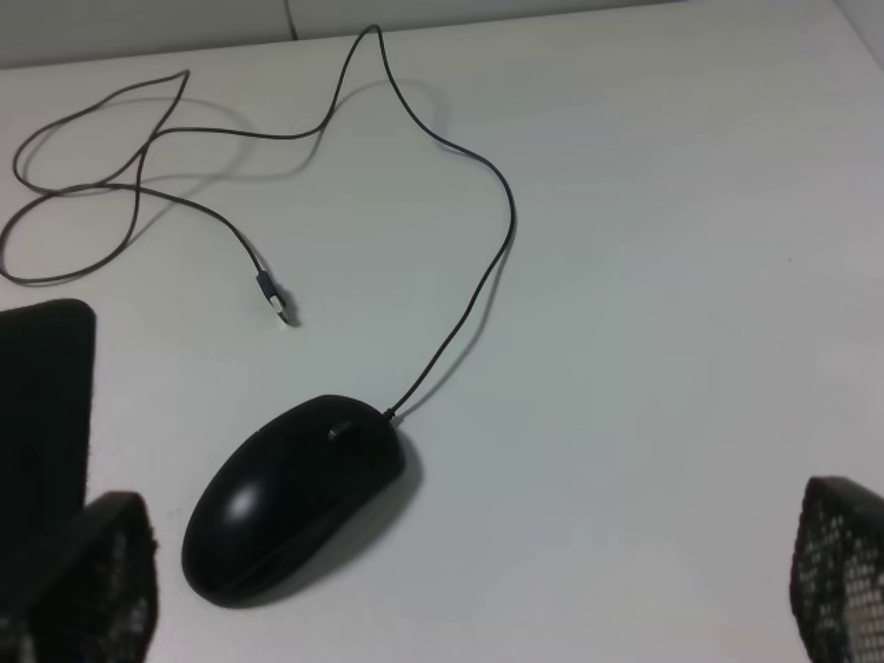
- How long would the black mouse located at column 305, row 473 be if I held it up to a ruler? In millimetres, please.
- Approx. 111 mm.
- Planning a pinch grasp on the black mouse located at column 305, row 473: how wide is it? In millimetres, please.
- Approx. 58 mm.
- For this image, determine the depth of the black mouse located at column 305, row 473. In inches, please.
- Approx. 14.7 in.
